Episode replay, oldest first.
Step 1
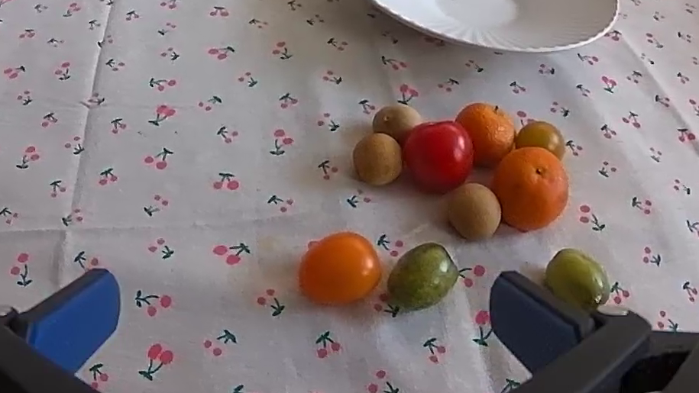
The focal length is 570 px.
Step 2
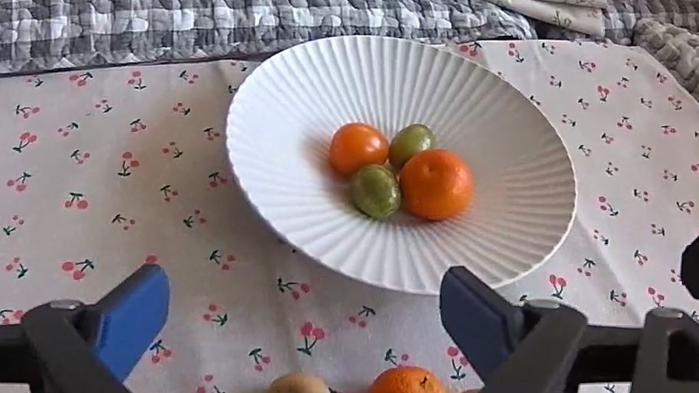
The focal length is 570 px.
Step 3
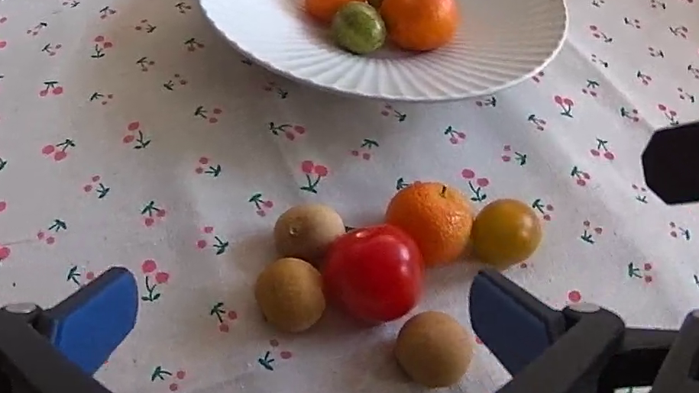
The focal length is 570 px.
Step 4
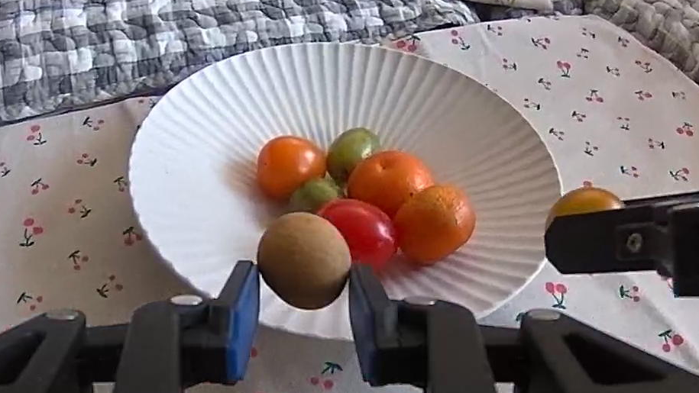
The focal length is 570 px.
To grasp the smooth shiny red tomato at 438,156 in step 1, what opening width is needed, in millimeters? 38 millimetres.
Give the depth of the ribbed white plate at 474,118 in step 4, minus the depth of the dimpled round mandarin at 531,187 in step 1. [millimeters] 53 millimetres.
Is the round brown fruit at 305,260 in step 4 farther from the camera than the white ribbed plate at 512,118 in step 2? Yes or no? No.
